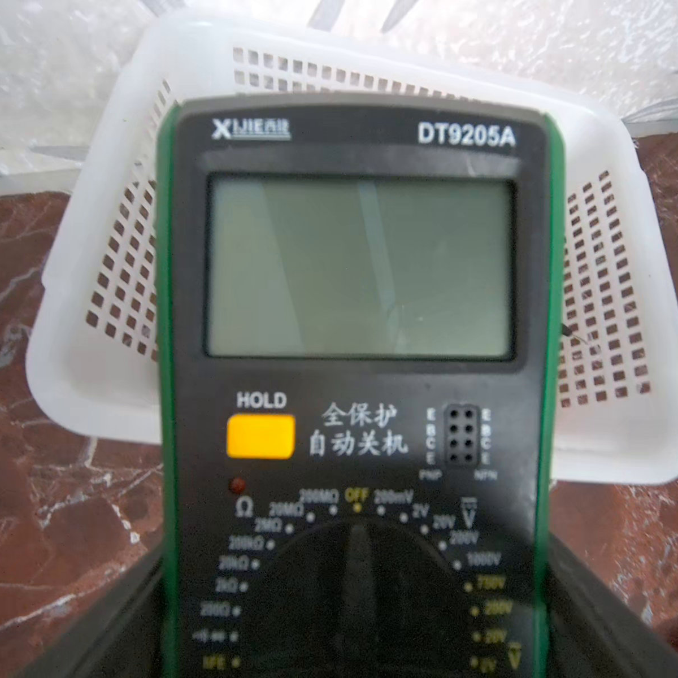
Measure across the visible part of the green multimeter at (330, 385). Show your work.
Physical span ~ 7.8 cm
Edge pixels: (161, 383), (554, 388)
Span in the image = sqrt((554 - 161)**2 + (388 - 383)**2) = 393 px
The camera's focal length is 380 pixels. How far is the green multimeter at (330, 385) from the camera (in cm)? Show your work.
Distance = focal length * physical span / span in the image = 380 * 7.8 / 393 = 7.5 cm
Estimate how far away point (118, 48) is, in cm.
27.1
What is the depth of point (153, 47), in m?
0.242
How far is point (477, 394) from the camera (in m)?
0.076
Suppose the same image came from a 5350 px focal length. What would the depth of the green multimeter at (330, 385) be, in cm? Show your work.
Distance = focal length * physical span / span in the image = 5350 * 7.8 / 393 = 106.2 cm
